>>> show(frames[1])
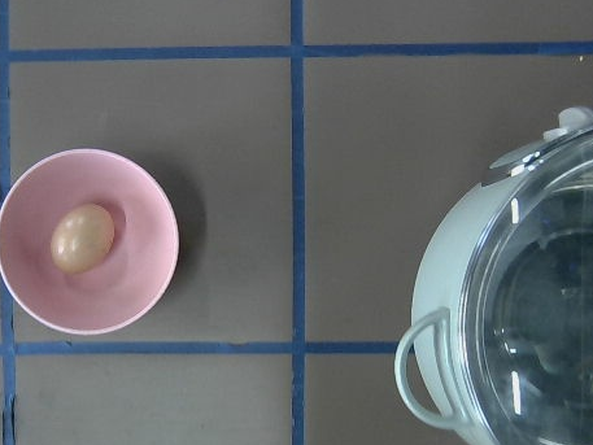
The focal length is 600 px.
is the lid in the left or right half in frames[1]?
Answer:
Right
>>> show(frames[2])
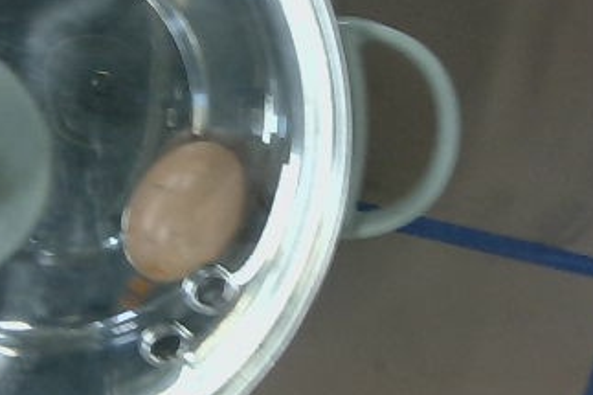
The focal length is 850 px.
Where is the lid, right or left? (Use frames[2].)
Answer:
Left
